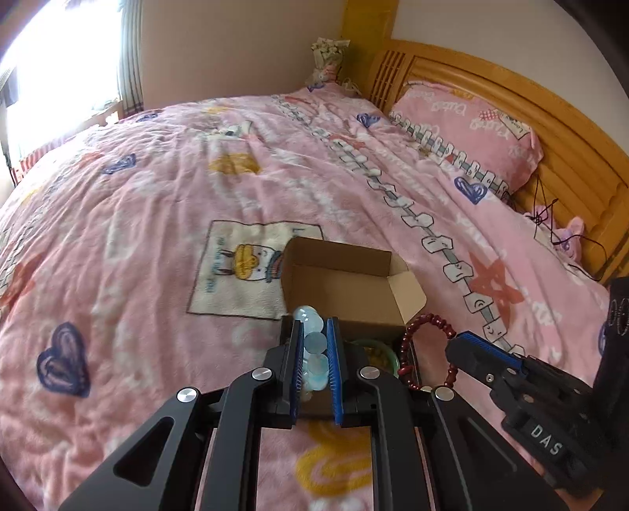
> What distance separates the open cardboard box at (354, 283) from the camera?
12.9 inches
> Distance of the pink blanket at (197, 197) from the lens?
16.1 inches
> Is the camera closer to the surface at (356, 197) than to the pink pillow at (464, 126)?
yes
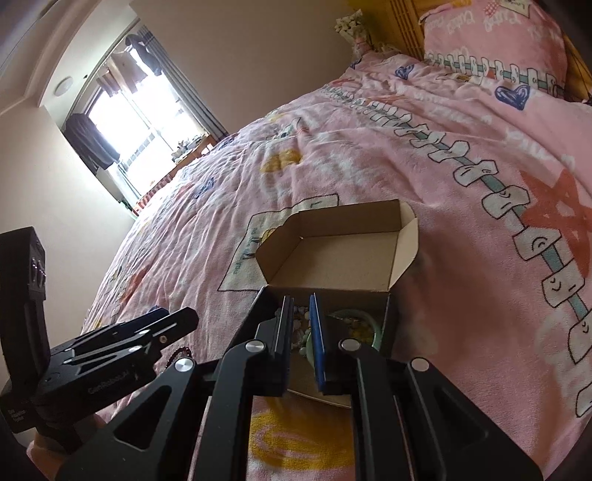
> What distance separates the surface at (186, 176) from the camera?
44.8 inches
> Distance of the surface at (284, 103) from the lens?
63.0 inches
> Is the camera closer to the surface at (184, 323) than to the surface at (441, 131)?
yes
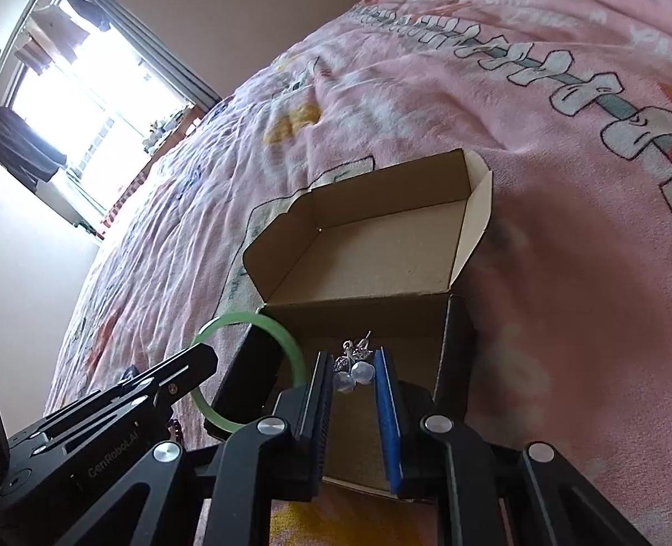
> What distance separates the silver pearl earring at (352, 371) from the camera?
4.7 inches
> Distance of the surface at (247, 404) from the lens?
8.8 inches
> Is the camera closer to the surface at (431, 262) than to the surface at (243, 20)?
yes
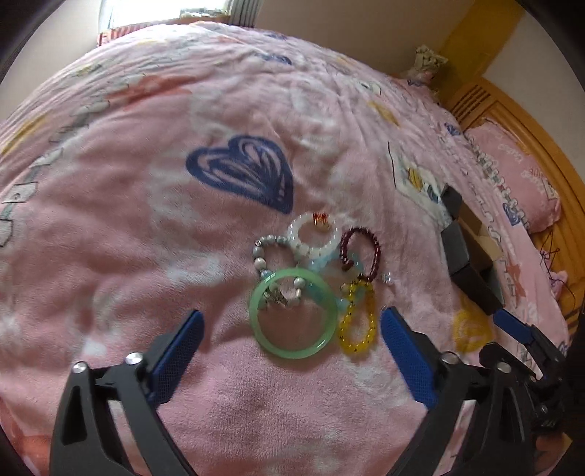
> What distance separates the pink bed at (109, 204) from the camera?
6.3 inches
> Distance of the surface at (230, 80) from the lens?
13.3 inches
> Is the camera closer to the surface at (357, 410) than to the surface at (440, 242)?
yes
